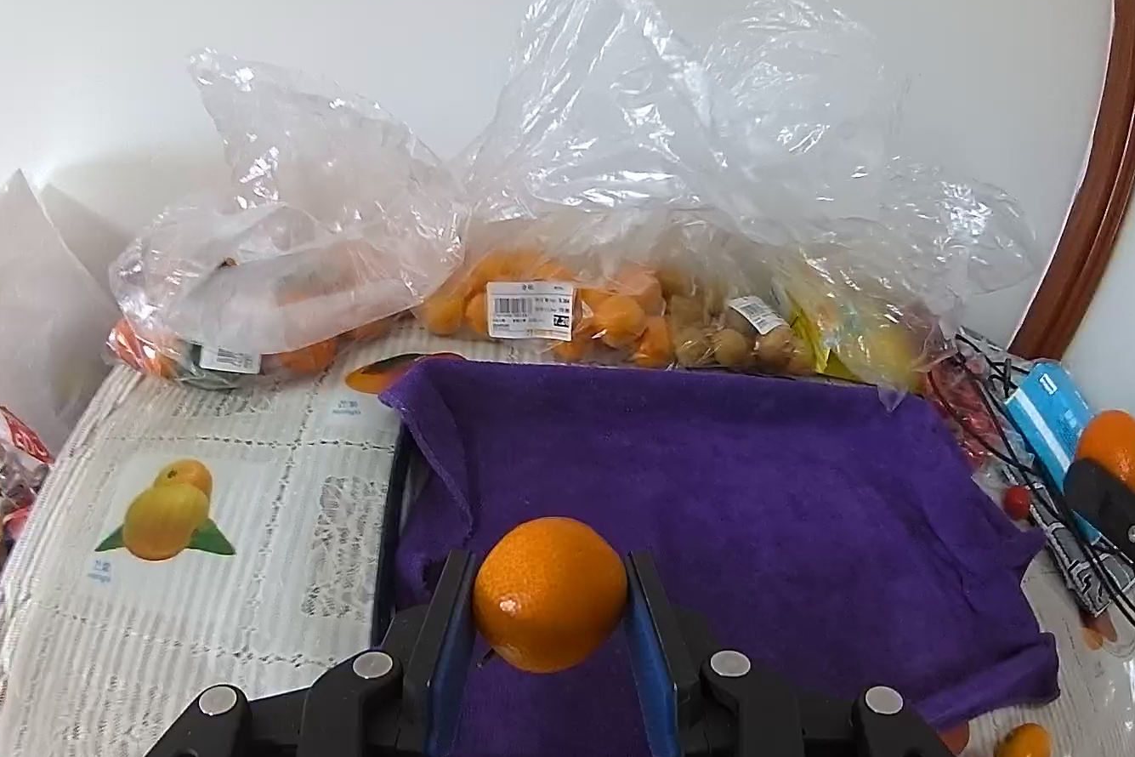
* **patterned tablecloth position in the image:** (159, 634)
* **pixel of the purple towel:** (771, 515)
* **the smooth orange seen at (550, 595) grip opening (m):** 0.03
